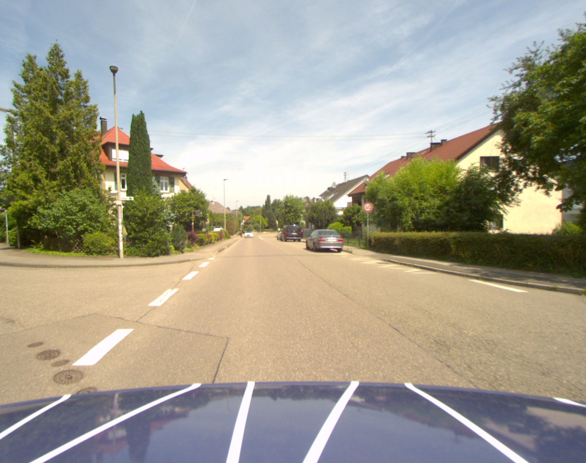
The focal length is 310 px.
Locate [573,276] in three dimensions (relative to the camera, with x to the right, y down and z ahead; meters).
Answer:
(7.36, 1.20, 9.38)

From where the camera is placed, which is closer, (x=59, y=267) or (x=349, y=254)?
(x=59, y=267)

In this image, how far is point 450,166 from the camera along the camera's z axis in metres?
25.7

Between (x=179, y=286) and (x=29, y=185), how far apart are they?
11930 millimetres

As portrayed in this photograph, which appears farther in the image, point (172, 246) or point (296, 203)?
point (296, 203)

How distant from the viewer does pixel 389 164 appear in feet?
161

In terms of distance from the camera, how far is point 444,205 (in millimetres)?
24400

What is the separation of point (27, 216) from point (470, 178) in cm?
2926

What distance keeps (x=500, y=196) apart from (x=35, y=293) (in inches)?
982

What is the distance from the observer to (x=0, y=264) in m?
11.3

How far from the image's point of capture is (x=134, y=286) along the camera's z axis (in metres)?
8.58

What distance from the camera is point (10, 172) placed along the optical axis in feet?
49.9

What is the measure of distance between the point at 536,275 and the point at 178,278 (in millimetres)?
10962

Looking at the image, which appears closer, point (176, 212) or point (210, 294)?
point (210, 294)

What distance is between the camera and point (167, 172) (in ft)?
106

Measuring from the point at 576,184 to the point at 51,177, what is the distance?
21121 mm

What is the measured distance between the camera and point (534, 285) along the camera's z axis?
892cm

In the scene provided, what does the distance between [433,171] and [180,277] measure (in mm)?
22600

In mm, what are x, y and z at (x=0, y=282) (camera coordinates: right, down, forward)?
(-9408, 1629, 8622)

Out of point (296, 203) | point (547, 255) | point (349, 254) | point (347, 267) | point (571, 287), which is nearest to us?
point (571, 287)

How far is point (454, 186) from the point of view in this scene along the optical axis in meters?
25.2

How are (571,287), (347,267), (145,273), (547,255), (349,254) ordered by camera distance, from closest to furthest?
(571,287) → (547,255) → (145,273) → (347,267) → (349,254)

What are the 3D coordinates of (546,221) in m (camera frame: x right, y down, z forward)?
(22.67, -0.89, 31.62)
